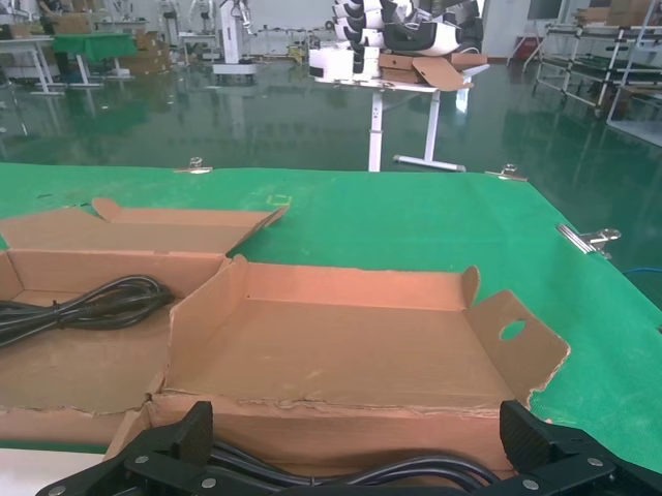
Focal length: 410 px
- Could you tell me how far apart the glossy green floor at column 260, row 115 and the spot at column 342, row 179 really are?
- 328 centimeters
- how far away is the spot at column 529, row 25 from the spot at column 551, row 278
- 572 centimeters
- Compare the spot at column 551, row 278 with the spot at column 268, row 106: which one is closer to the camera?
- The spot at column 551, row 278
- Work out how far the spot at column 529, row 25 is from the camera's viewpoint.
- 494 centimeters
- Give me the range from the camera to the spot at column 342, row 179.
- 71 centimeters
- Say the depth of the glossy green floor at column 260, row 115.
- 372 centimeters
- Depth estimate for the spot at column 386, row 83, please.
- 163 centimeters
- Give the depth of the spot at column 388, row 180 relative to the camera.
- 71 centimeters
